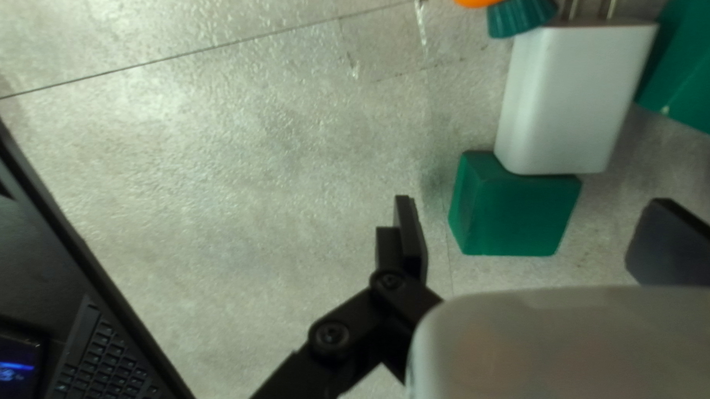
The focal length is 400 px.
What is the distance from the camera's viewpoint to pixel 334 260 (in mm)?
200

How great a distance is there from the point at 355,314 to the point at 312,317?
12.5 cm

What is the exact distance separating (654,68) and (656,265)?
6.9cm

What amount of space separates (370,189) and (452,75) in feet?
0.196

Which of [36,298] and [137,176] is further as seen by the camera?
[36,298]

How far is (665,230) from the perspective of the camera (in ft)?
0.426

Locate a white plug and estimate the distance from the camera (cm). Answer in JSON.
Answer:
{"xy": [569, 96], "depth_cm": 13.6}

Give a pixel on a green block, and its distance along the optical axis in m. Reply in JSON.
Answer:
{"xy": [514, 214], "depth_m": 0.156}

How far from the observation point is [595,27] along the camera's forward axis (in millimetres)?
124

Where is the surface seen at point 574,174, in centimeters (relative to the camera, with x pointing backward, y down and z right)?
(-15.6, -1.0, 8.6)

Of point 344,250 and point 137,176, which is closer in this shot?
point 137,176

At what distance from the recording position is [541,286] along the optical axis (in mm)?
215

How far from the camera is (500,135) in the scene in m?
0.162

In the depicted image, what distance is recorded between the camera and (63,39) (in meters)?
0.145

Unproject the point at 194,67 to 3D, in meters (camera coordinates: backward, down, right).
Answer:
(-0.151, -0.051, -0.061)

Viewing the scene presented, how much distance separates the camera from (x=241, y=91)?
0.156 metres

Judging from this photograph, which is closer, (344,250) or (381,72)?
(381,72)

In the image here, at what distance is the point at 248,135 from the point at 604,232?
178 millimetres

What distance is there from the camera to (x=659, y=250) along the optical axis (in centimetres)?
13.3
